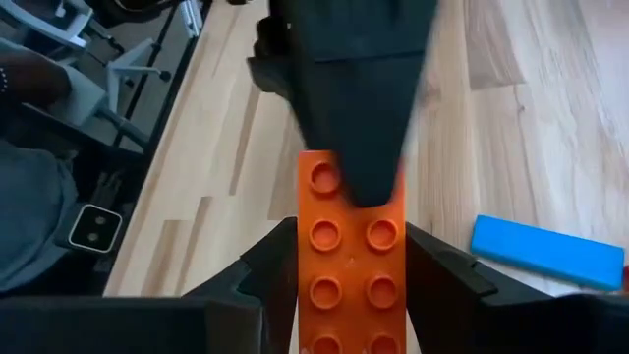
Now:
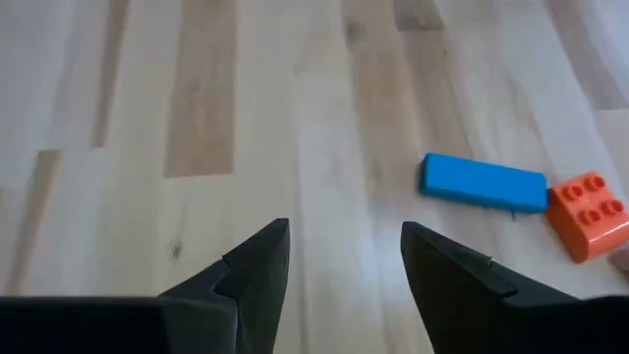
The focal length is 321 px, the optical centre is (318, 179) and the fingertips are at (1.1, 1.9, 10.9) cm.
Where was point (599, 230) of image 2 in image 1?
out of view
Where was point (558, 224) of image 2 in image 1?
out of view
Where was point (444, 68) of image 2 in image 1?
[518, 126]
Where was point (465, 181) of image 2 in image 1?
[515, 247]
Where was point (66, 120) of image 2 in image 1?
[217, 176]
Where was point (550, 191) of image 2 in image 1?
[626, 270]
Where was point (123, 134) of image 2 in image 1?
[247, 186]
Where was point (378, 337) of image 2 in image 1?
out of view
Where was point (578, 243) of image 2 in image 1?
out of view
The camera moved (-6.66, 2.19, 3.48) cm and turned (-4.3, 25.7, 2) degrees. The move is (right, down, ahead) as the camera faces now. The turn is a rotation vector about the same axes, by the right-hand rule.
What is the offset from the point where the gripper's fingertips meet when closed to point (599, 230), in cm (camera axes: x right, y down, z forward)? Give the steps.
Match in image 1: out of view, so can't triangulate
Depth ≈ 18.3 cm
Right of the camera ≈ 16.2 cm
Down from the camera ≈ 2.9 cm
From the fingertips = (right, down, depth) - fingertips = (16.2, 2.9, 18.3) - (1.1, 1.9, 10.9) = (15.1, 1.0, 7.4) cm
Between the fingers? no
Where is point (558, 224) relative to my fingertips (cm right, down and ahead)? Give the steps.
Match in image 1: out of view, so can't triangulate
Depth ≈ 19.7 cm
Right of the camera ≈ 15.0 cm
Down from the camera ≈ 2.8 cm
From the fingertips = (right, down, depth) - fingertips = (15.0, 2.8, 19.7) - (1.1, 1.9, 10.9) = (13.9, 0.9, 8.8) cm
Between the fingers? no
